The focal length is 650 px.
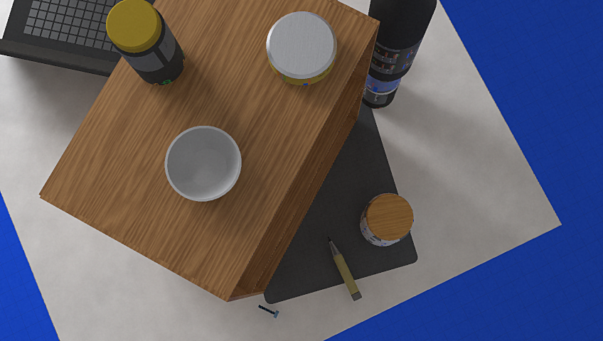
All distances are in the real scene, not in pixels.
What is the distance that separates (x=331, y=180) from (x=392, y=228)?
8.08 inches

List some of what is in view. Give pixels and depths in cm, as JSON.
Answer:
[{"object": "marker", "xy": [345, 272], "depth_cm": 125.0}, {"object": "jar", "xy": [145, 41], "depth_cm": 68.7}, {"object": "bowl", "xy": [203, 163], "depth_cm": 79.2}, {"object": "can", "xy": [301, 47], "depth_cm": 78.0}]

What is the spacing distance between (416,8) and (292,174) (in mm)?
273

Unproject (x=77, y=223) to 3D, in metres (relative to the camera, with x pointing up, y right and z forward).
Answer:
(-0.105, -0.444, 1.300)

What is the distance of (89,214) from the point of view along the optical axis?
790mm

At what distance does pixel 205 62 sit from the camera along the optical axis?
817mm

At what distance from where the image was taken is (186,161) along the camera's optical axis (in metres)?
0.79

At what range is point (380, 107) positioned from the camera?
1.31 m

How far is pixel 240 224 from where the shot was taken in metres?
0.78

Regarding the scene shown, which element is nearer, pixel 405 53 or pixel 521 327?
pixel 405 53

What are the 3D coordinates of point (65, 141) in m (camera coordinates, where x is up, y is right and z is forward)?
(0.060, -0.480, 1.328)

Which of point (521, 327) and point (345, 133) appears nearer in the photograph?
point (345, 133)

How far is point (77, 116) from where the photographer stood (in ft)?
4.38

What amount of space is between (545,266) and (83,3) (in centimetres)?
159.2

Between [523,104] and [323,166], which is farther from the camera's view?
[523,104]

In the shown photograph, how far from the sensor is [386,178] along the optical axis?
1296 millimetres

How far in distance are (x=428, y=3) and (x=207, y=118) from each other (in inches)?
12.81

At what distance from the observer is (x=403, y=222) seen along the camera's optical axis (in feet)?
3.73
